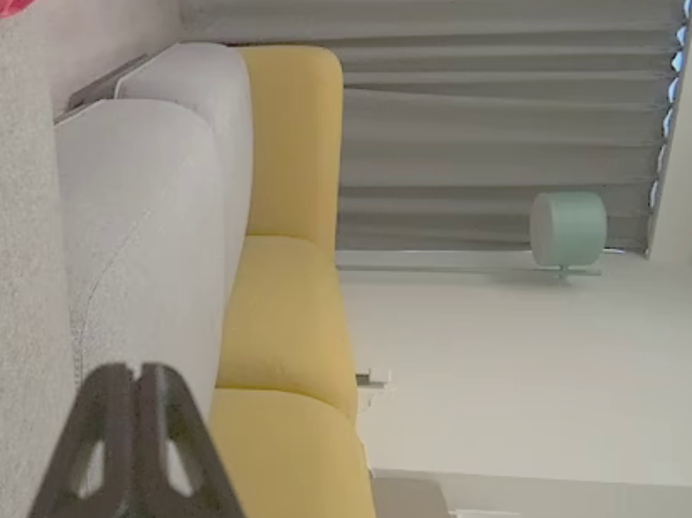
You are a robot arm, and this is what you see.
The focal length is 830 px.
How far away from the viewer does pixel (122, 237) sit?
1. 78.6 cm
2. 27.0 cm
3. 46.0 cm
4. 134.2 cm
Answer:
1.
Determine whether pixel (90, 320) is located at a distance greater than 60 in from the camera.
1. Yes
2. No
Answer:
2.
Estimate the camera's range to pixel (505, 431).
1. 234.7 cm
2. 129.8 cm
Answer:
1.
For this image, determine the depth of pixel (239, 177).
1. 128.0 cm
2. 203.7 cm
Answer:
2.
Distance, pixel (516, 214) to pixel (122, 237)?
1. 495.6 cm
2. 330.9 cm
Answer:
2.
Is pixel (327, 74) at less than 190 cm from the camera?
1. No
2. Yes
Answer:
1.
